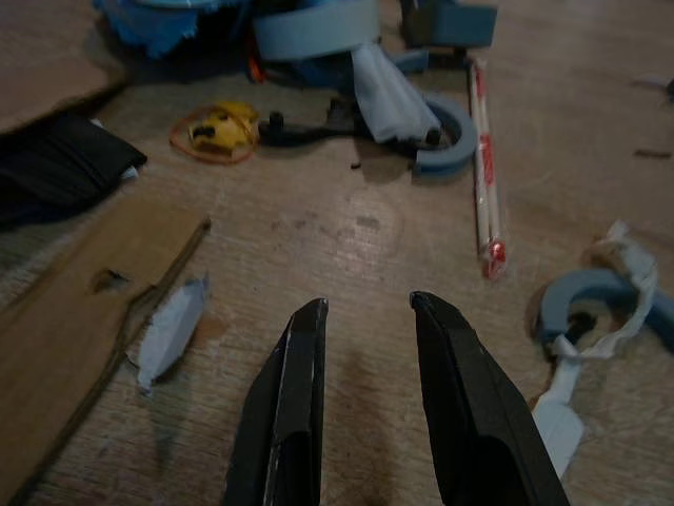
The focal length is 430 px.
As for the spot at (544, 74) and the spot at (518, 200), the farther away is the spot at (544, 74).
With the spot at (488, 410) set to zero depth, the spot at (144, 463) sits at 6 centimetres.
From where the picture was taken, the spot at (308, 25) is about 25 centimetres away.
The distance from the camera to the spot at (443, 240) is 20 centimetres.
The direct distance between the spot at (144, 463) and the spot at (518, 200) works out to 20 centimetres.
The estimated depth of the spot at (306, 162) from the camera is 23 centimetres.
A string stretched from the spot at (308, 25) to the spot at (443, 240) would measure 15 centimetres.
